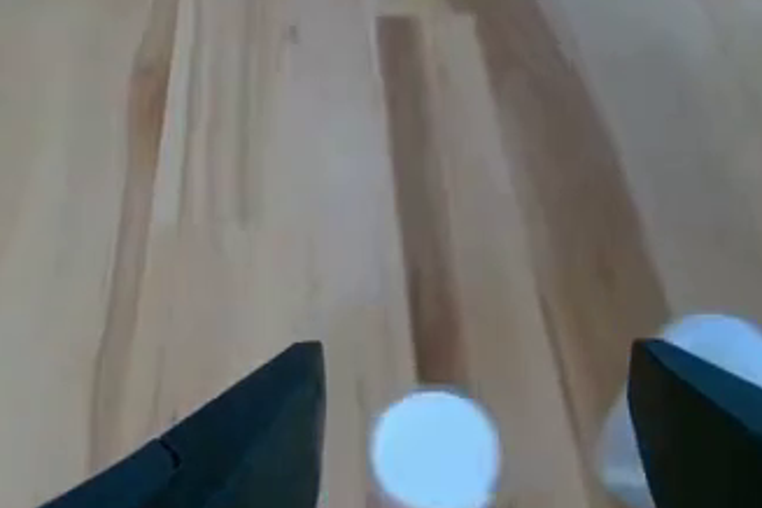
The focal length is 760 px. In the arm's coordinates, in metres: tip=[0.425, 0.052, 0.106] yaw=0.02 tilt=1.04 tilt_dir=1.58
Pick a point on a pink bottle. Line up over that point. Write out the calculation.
Pink bottle: pixel (434, 469)
Where the gripper would land: (464, 505)
Error right in the picture ≈ -0.006 m
Error up in the picture ≈ 0.007 m
Picture right, in the arm's axes = (cos(yaw), sin(yaw)) = (cos(0.02), sin(0.02)) = (1.000, 0.020)
Picture up, in the arm's axes = (-sin(yaw), cos(yaw)) = (-0.020, 1.000)
Move = error right × picture right + error up × picture up = -0.006 × (1.000, 0.020) + 0.007 × (-0.020, 1.000) = (-0.006, 0.007) m
Goal = tip + move = (0.425, 0.052) + (-0.006, 0.007) = (0.419, 0.059) m
Length of the move = √((-0.006)² + 0.007²) = 0.009 m
Lined up before the move (within 0.02 m)? 0.009 < 0.02, so yes
